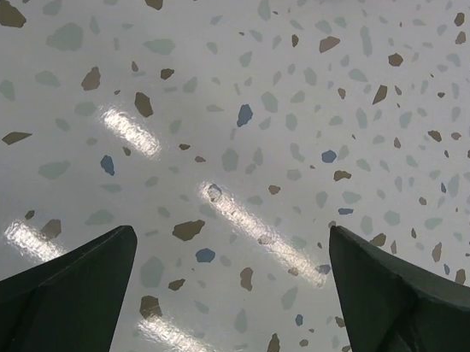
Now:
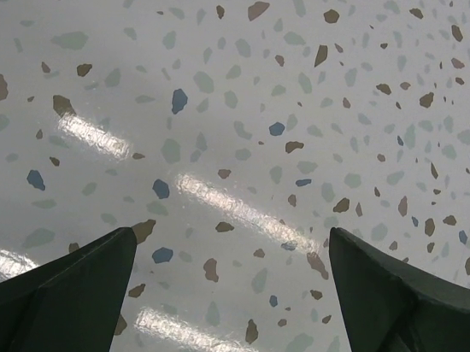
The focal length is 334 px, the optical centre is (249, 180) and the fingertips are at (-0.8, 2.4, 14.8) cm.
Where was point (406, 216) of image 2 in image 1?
[438, 262]
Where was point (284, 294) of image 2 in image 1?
[310, 315]
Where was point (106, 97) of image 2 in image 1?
[181, 101]
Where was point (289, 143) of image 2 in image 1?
[338, 171]
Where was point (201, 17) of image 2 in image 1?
[276, 43]
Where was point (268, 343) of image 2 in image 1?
out of view
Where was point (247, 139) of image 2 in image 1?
[300, 161]
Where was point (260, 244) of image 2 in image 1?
[295, 263]
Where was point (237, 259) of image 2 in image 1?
[272, 272]
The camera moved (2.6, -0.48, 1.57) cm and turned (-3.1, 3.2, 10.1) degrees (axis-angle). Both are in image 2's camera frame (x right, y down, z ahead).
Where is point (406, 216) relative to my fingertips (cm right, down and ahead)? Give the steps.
In image 1: (438, 262)
Lens distortion: small, but the point shifts too little to triangulate reliably
Depth ≈ 33.8 cm
Right of the camera = (x - centre x) · depth / focal length = (406 - 249) · 33.8 / 334 = 15.9 cm
Down from the camera = (y - centre y) · depth / focal length = (216 - 180) · 33.8 / 334 = 3.6 cm
Offset = (right, down, depth) - fingertips = (15.9, 3.6, 33.8) - (-0.8, 2.4, 14.8) = (16.7, 1.2, 19.0) cm
Between the fingers? no
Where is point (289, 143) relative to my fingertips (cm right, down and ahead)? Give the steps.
In image 1: (338, 171)
Lens distortion: small
With the camera's turn undone = (338, 171) rotated by (3.1, -3.2, -10.1) degrees = (314, 139)
Parallax in x = 314 - 289 = 25 px
Pixels from centre = 314 - 249 = 65 px
Depth = (focal length · move right - pixels from centre · move ahead) / parallax = (334 · 2.6 - 65 · 1.57) / 25 = (868.4 - 102.05) / 25 = 766.35 / 25 = 30.7 cm
Right of the camera = (x - centre x) · depth / focal length = (289 - 249) · 30.7 / 334 = 3.7 cm
Down from the camera = (y - centre y) · depth / focal length = (143 - 180) · 30.7 / 334 = -3.4 cm
Offset = (right, down, depth) - fingertips = (3.7, -3.4, 30.7) - (-0.8, 2.4, 14.8) = (4.5, -5.8, 15.9) cm
Between the fingers? no
